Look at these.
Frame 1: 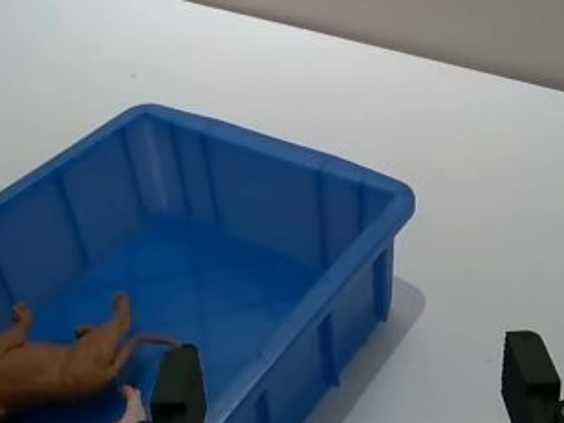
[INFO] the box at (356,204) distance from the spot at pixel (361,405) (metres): 0.09
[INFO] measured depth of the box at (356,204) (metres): 0.35
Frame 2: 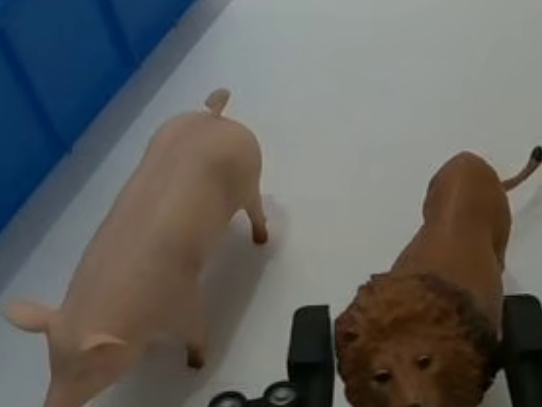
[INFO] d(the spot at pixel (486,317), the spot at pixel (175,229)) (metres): 0.08
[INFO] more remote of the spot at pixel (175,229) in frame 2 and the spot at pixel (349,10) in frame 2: spot at pixel (349,10) in frame 2
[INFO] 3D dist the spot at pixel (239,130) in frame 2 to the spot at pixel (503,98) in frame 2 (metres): 0.11
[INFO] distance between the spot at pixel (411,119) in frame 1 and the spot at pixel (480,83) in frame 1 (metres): 0.07
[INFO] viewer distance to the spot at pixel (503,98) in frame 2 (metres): 0.28
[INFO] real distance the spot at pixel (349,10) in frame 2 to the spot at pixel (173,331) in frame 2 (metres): 0.17
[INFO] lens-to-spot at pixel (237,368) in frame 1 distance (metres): 0.35
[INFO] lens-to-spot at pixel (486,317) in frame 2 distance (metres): 0.16
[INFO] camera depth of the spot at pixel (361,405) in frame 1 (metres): 0.33
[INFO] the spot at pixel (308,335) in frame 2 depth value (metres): 0.16
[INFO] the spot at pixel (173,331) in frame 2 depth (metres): 0.21
